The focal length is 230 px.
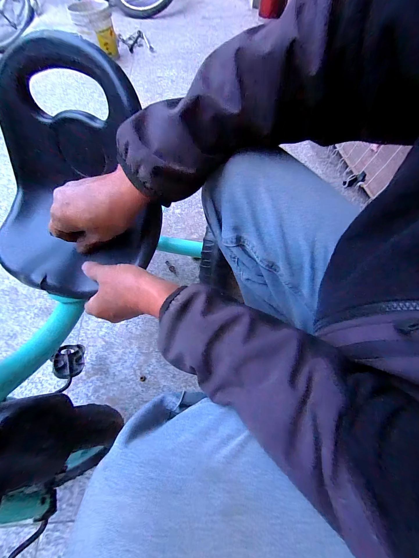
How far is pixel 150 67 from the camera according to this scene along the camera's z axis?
1.214 meters

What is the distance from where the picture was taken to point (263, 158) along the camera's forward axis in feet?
0.843

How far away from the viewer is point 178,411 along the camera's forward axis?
22.7cm

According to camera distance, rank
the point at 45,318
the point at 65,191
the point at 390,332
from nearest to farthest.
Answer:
the point at 390,332, the point at 65,191, the point at 45,318

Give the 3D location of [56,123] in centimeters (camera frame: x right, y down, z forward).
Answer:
(-19.9, -20.4, 30.2)

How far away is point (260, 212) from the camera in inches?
10.44

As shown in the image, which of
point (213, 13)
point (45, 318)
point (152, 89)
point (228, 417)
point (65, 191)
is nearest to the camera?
point (228, 417)

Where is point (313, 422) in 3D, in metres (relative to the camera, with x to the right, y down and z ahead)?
(0.077, 0.108, 0.173)

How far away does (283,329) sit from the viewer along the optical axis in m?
0.228

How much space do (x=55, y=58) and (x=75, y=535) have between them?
70.7 cm

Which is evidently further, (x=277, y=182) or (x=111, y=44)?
(x=111, y=44)

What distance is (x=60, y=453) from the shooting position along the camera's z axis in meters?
0.296

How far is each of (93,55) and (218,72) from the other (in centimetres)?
14.2

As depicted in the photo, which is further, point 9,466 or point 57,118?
point 57,118

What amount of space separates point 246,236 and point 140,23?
2.024 metres

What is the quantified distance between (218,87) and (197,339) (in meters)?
0.228

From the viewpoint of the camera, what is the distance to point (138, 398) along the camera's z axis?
0.507m

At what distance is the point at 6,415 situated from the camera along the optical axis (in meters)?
0.269

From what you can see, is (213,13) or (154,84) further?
(213,13)

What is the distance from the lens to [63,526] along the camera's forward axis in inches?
16.09

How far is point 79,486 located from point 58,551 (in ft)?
0.273

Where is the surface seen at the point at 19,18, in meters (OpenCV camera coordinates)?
(-1.183, -1.621, 1.437)

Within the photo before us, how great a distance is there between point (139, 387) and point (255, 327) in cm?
40.5
